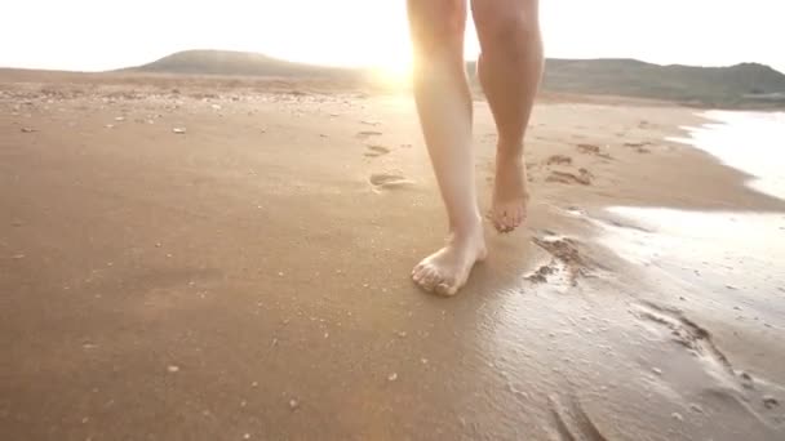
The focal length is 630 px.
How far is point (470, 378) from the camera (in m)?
1.036
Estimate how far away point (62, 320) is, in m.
1.063
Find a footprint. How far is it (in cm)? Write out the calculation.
Position in the image: (571, 177)
Edge pixels: (545, 178), (593, 177)
Size in pixels = sqrt((593 - 545)**2 + (178 - 177)**2) = 48 px
Physical size ~ 17.0 cm
Depth = focal length * physical size / size in pixels = 630 * 17.0 / 48 = 223.1 cm
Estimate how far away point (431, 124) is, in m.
1.339
